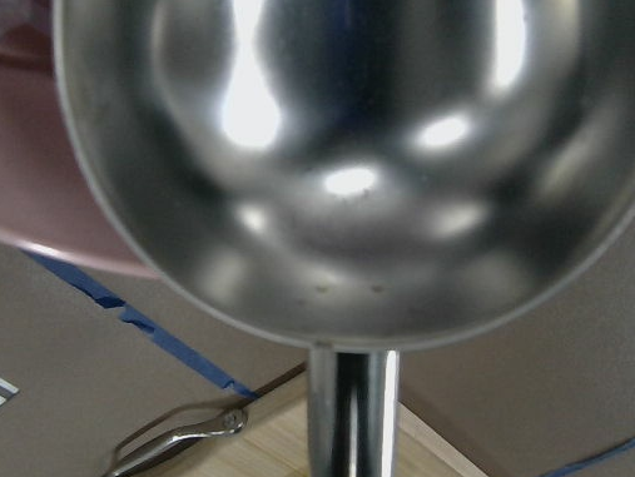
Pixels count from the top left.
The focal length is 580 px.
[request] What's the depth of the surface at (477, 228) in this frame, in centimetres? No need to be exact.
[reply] The depth of the surface at (477, 228) is 10cm.
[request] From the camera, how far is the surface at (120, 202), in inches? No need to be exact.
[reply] The camera is separated from the surface at (120, 202) by 4in.
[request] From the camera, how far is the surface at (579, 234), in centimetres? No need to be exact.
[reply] From the lens, the surface at (579, 234) is about 10cm away.
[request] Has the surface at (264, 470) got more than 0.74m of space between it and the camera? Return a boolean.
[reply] False
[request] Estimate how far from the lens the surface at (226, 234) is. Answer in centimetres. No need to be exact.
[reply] The camera sees the surface at (226, 234) at a depth of 11cm.
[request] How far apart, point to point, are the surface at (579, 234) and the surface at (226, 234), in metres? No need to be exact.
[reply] The surface at (579, 234) and the surface at (226, 234) are 0.06m apart.
